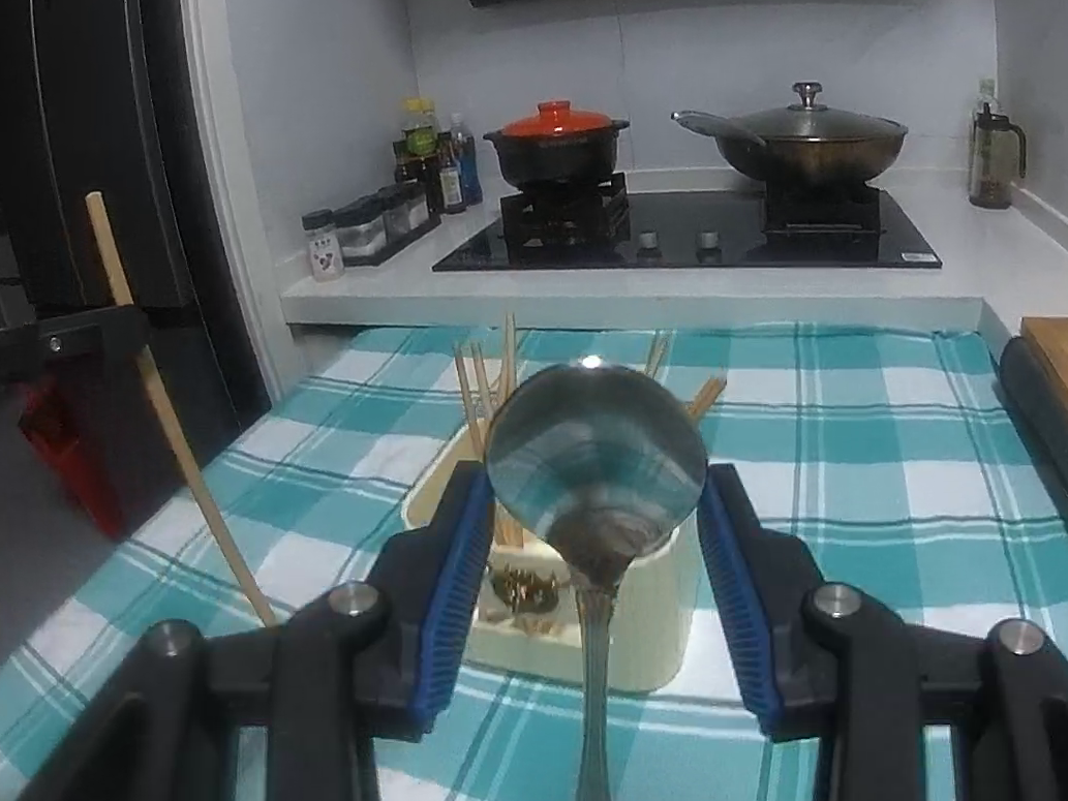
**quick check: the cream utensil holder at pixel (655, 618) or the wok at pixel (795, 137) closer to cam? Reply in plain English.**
In the comparison between the cream utensil holder at pixel (655, 618) and the wok at pixel (795, 137), the closer to the camera is the cream utensil holder.

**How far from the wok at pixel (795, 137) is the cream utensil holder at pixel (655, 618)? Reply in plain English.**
The 3D distance between the cream utensil holder at pixel (655, 618) and the wok at pixel (795, 137) comes to 0.706 metres.

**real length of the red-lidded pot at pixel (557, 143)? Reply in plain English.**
The longest measurement of the red-lidded pot at pixel (557, 143) is around 0.208 metres.

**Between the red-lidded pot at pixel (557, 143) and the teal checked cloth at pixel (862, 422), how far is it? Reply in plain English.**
The segment joining the teal checked cloth at pixel (862, 422) and the red-lidded pot at pixel (557, 143) has a length of 0.646 metres.

